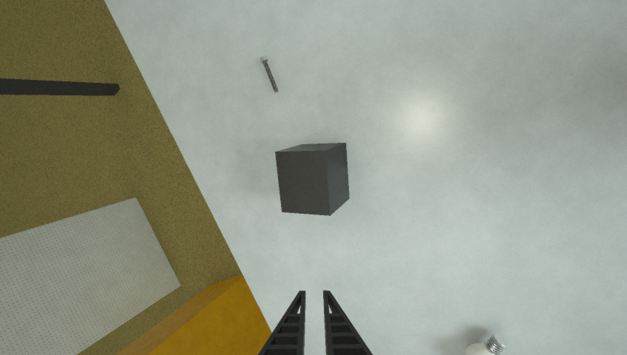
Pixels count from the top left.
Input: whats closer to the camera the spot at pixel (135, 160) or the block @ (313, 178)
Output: That's the block @ (313, 178).
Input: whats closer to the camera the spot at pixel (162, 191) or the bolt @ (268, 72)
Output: That's the bolt @ (268, 72).
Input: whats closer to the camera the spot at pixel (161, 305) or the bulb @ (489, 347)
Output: That's the bulb @ (489, 347).
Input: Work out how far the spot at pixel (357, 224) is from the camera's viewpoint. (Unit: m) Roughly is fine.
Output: 0.32 m from the camera.
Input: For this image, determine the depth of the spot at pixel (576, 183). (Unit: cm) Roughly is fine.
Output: Roughly 24 cm from the viewpoint.
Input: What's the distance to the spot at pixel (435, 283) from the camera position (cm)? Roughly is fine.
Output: Estimated at 30 cm.
